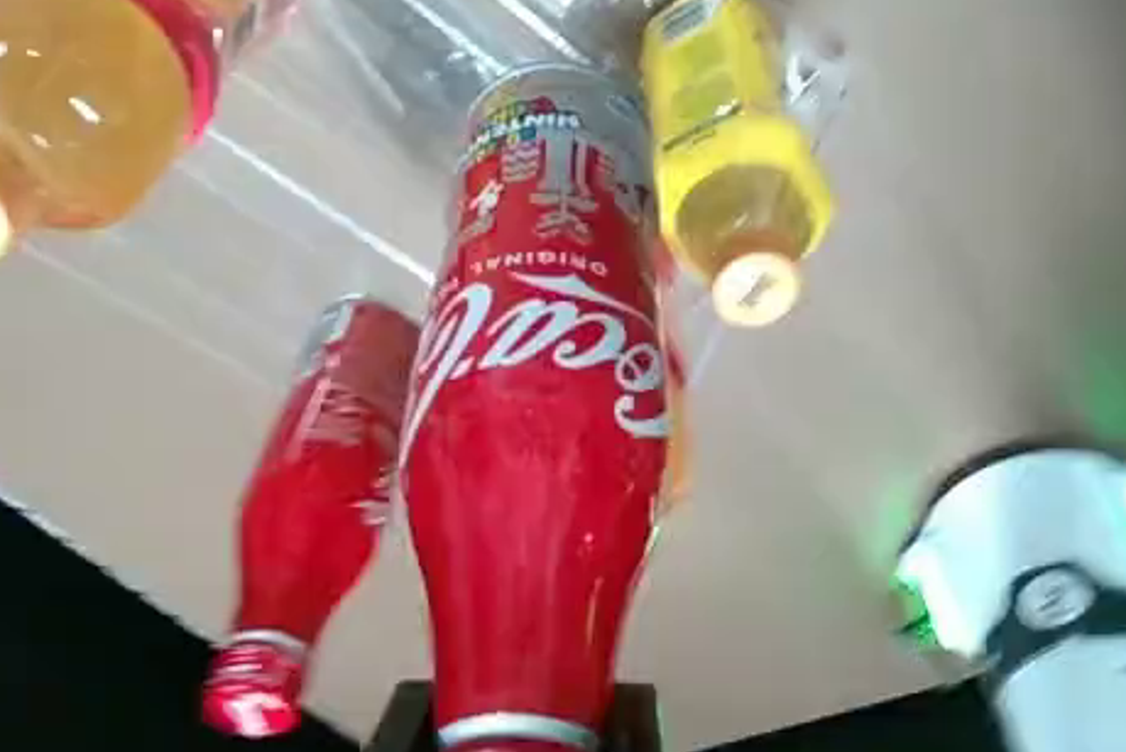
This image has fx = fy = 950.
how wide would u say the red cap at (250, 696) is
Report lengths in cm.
2.8 centimetres.

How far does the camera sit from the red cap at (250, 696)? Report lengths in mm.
282 millimetres.

